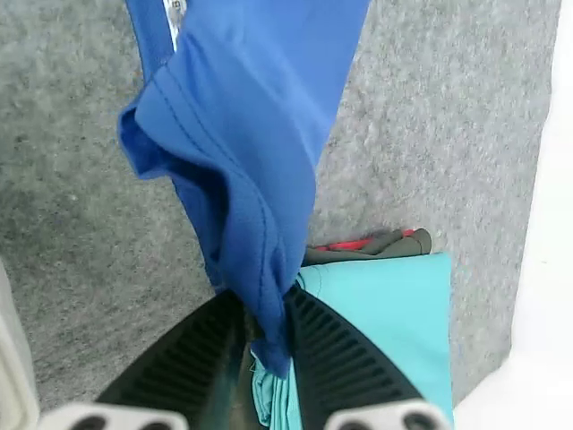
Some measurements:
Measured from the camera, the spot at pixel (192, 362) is 9.3 cm away.
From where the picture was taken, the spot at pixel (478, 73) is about 35.5 cm away.
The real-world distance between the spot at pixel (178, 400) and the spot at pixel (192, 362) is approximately 1.2 cm.
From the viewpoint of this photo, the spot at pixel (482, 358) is 55.6 cm away.
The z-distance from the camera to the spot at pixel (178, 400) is 8.2 cm.
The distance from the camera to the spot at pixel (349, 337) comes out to 10.2 cm.
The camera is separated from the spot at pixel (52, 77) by 17.1 cm.
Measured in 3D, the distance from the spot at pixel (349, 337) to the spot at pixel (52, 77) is 16.2 cm.
